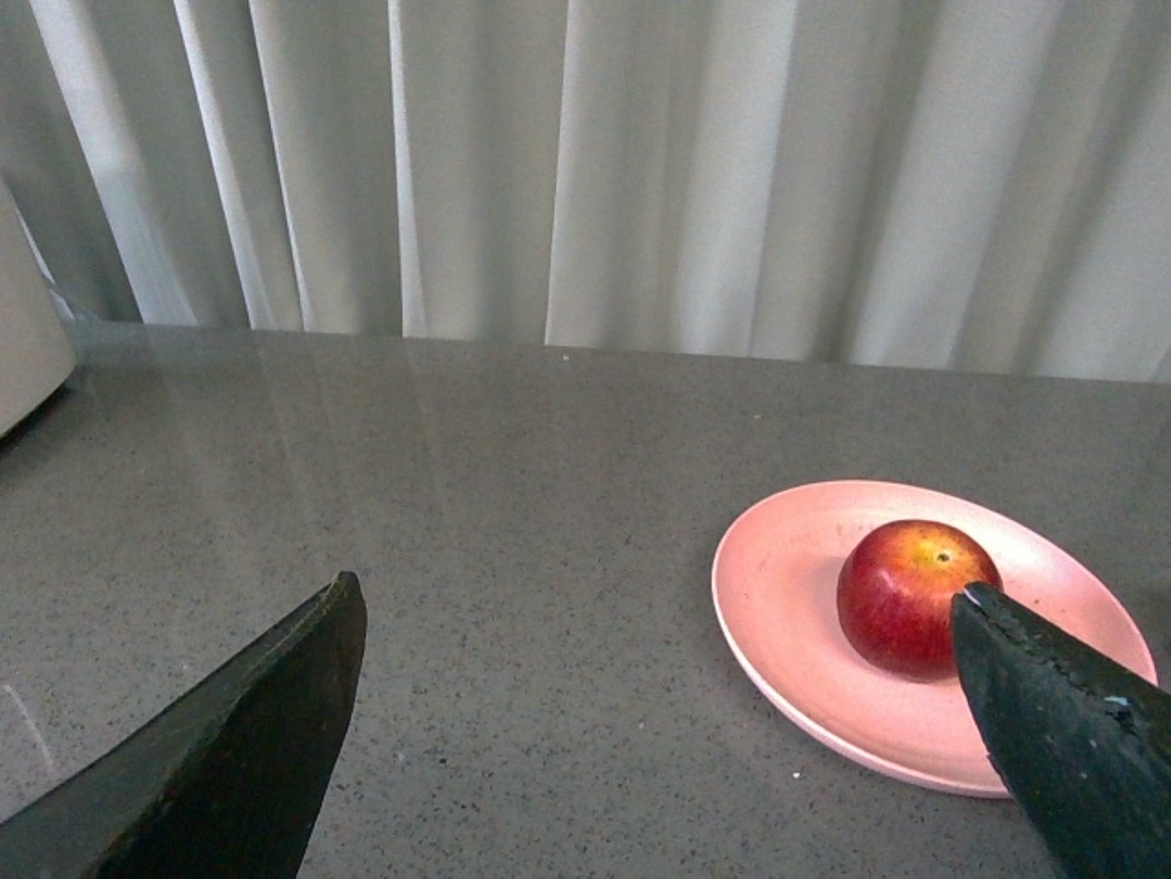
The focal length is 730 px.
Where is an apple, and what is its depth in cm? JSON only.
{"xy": [901, 577], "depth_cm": 35.6}
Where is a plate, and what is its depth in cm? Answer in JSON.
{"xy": [774, 627], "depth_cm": 41.5}
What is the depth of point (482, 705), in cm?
37.3
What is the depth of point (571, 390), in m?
0.673
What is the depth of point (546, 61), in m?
0.623
